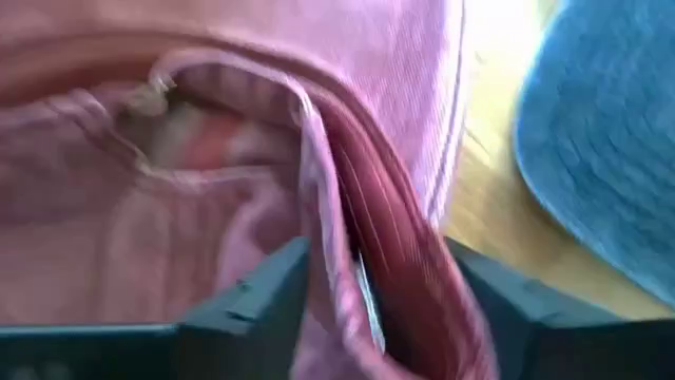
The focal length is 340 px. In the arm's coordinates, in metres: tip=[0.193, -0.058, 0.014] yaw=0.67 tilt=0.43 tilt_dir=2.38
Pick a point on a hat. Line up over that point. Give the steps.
Hat: pixel (369, 253)
Where the gripper would land: (375, 249)
Gap right in the image ≈ -0.002 m
Gap up in the image ≈ -0.001 m
Image right, in the arm's axes = (cos(yaw), sin(yaw)) = (cos(0.67), sin(0.67)) = (0.784, 0.621)
Image up, in the arm's axes = (-sin(yaw), cos(yaw)) = (-0.621, 0.784)
Move = gap right × image right + gap up × image up = -0.002 × (0.784, 0.621) + (-0.001) × (-0.621, 0.784) = (-0.001, -0.002) m
New position = tip + move = (0.193, -0.058) + (-0.001, -0.002) = (0.192, -0.060) m
Length of the move = √((-0.001)² + (-0.002)²) = 0.002 m
Lined up before the move (within 0.02 m)? 0.002 < 0.02, so yes
